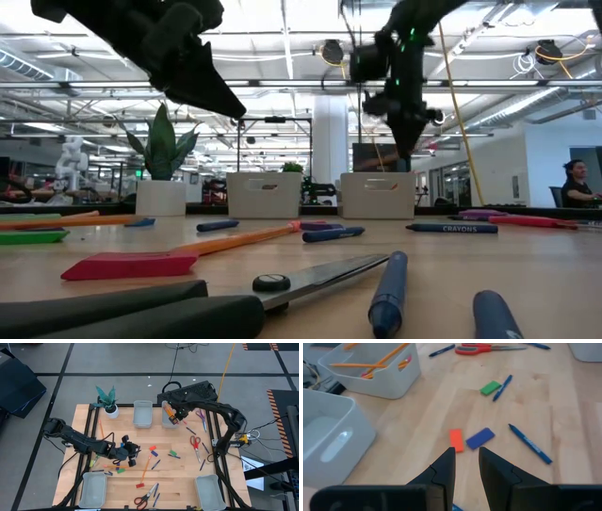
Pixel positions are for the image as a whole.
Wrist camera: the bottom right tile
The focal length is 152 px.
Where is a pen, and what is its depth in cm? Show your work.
Pixel: (530, 443)
Endpoints: (509, 423), (550, 463)
Span in the image = √((550 - 509)² + (463 - 423)²) = 57 px
True span ≈ 8.6 cm
Distance = focal length · true span / span in the image = 152 · 8.6 / 57 = 22.9 cm
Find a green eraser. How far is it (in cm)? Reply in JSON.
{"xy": [490, 387], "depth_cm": 32.6}
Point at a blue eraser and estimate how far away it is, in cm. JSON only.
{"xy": [480, 438], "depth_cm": 25.8}
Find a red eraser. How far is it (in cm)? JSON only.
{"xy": [456, 440], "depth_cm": 25.9}
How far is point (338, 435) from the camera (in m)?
0.218
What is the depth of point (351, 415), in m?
0.229
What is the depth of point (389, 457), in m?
0.263
